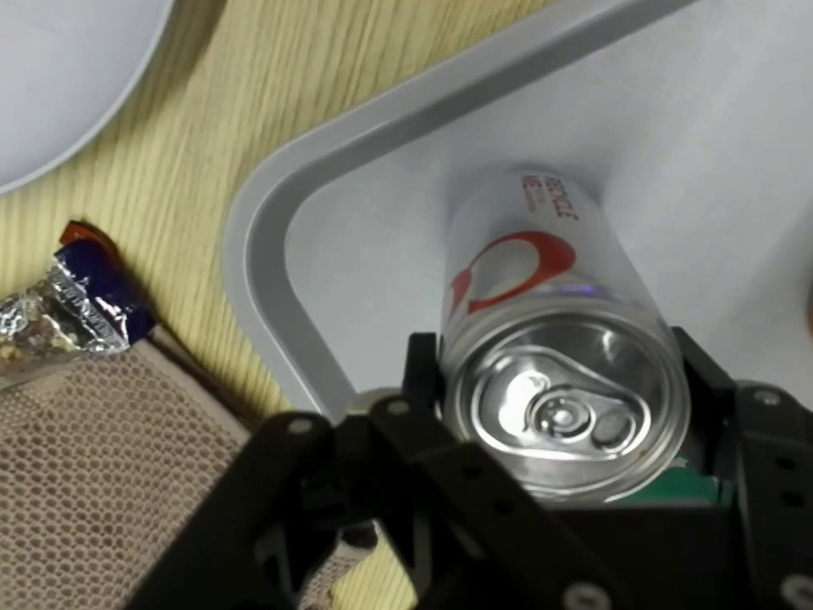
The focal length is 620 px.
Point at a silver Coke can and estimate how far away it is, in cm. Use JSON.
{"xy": [560, 358], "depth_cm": 13.8}
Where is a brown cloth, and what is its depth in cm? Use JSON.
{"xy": [101, 446], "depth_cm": 27.4}
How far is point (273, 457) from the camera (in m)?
0.10
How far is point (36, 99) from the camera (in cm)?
22.2
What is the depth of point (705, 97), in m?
0.21
